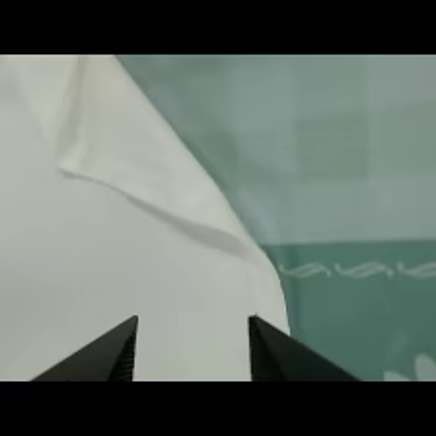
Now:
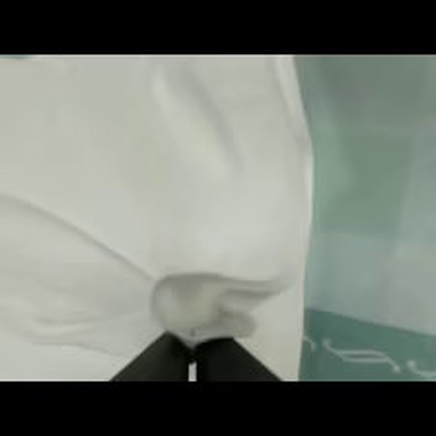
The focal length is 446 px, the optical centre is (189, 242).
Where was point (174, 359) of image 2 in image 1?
on the gripper
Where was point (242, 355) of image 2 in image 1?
on the gripper
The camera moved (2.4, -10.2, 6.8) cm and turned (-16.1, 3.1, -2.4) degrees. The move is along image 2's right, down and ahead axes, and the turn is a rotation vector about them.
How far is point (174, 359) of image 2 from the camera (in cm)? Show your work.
Match in image 1: it moves with the camera, so can't triangulate
Depth ≈ 14.7 cm
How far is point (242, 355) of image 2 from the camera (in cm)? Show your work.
Match in image 1: it moves with the camera, so can't triangulate
Depth ≈ 15.0 cm
